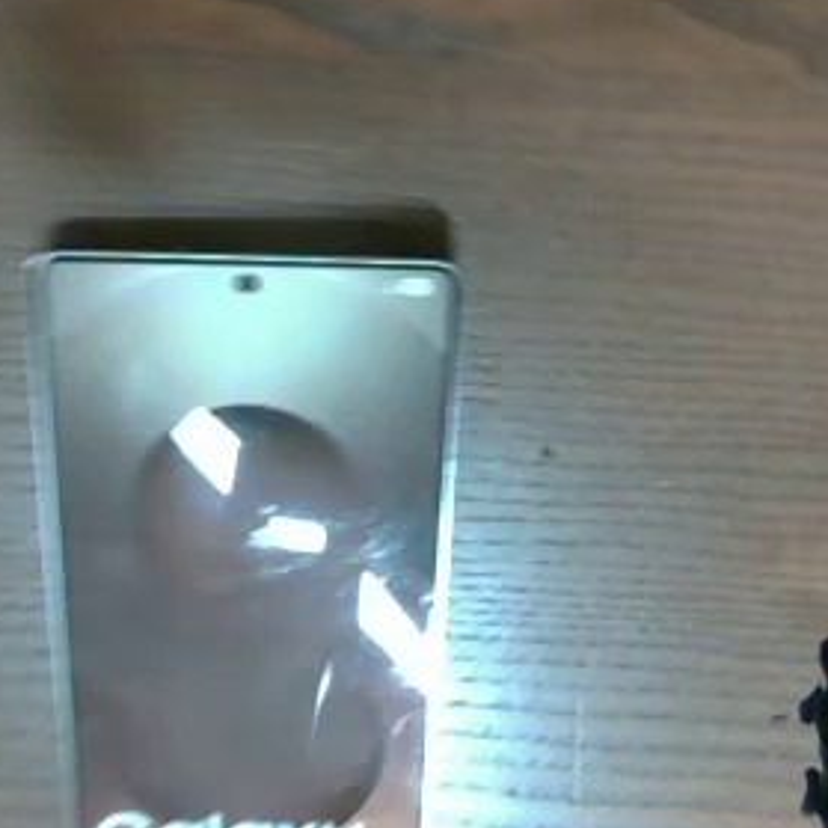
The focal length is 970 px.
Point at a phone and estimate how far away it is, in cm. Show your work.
Location: (235, 372)
Edge pixels: (48, 565), (446, 565)
Span in the image = 446 - 48 = 398 px
Actual span ≈ 8.1 cm
Distance = focal length × actual span / span in the image = 970 × 8.1 / 398 = 19.7 cm
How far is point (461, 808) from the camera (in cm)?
22.5
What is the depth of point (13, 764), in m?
0.21
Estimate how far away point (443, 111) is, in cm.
17.6
